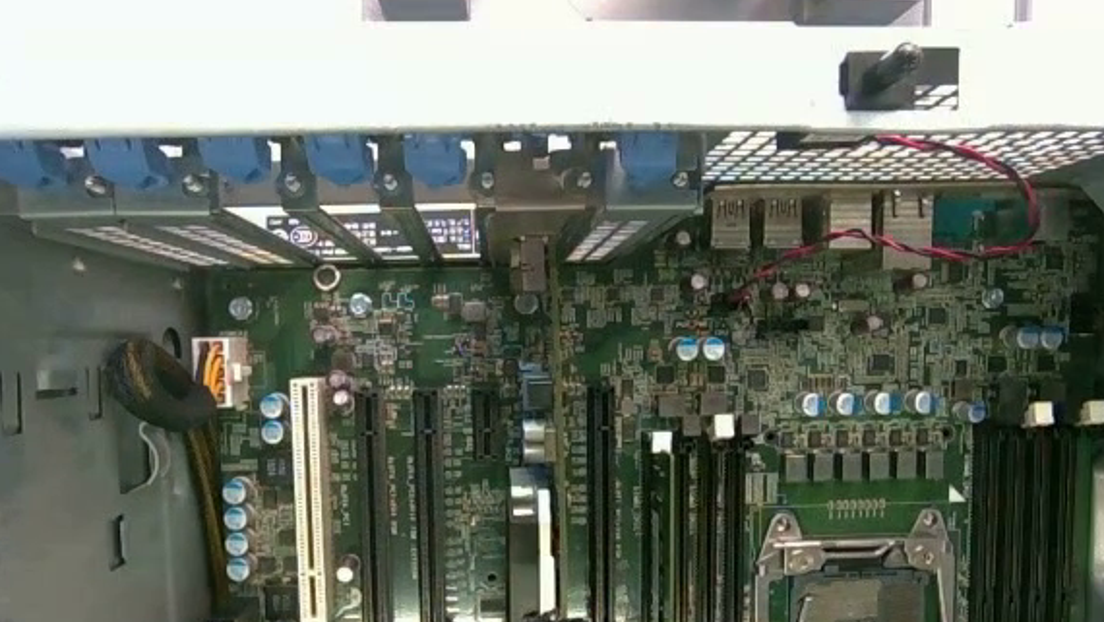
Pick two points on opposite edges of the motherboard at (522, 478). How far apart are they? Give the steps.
True size ≈ 31.1 cm
Edge pixels: (224, 471), (1070, 493)
Apparent size = √((1070 - 224)² + (493 - 471)²) = 846 px
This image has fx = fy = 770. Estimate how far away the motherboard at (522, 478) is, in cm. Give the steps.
Depth = focal length · true size / apparent size = 770 · 31.1 / 846 = 28.3 cm
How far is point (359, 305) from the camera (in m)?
0.267
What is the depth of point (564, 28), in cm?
11.8
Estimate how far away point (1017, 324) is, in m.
0.278
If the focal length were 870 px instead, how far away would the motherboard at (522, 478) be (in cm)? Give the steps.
Depth = focal length · true size / apparent size = 870 · 31.1 / 846 = 32.0 cm
